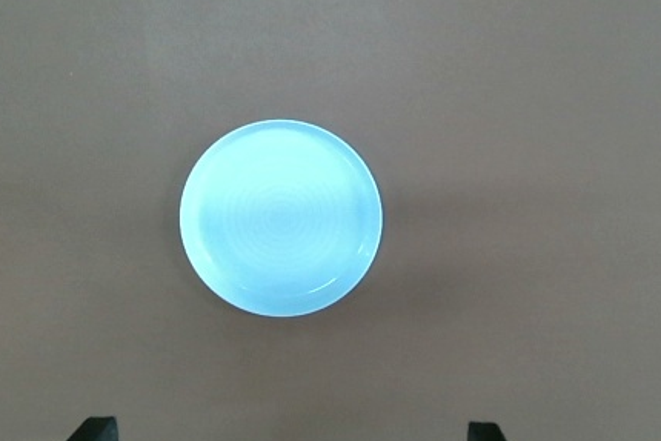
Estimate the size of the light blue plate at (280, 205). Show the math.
Actual size ~ 18.4 cm
Edge pixels: (180, 218), (381, 218)
Size in pixels = 381 - 180 = 201 px
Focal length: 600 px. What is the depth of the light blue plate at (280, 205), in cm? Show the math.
Distance = focal length * actual size / size in pixels = 600 * 18.4 / 201 = 54.9 cm
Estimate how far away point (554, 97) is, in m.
0.551
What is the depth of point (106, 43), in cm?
52.1
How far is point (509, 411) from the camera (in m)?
0.614
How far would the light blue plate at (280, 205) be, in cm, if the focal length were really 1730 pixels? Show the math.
Distance = focal length * actual size / size in pixels = 1730 * 18.4 / 201 = 158.4 cm
